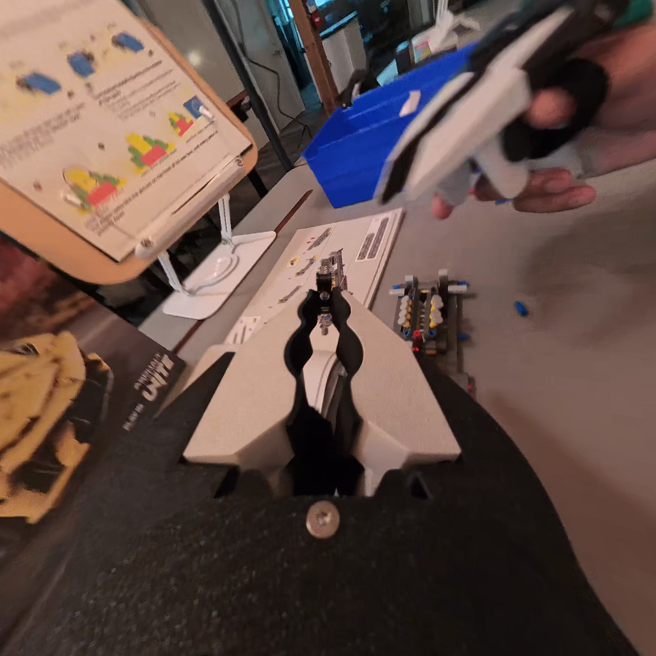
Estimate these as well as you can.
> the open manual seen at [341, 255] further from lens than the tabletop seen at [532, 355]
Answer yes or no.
Yes
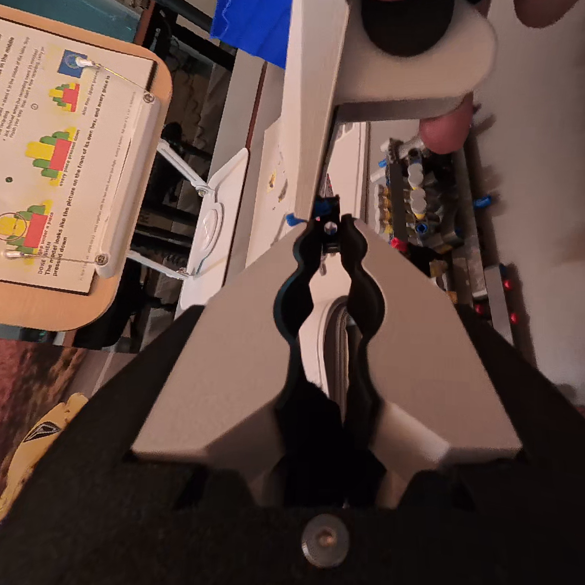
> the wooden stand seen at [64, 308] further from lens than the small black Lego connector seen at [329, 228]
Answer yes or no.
Yes
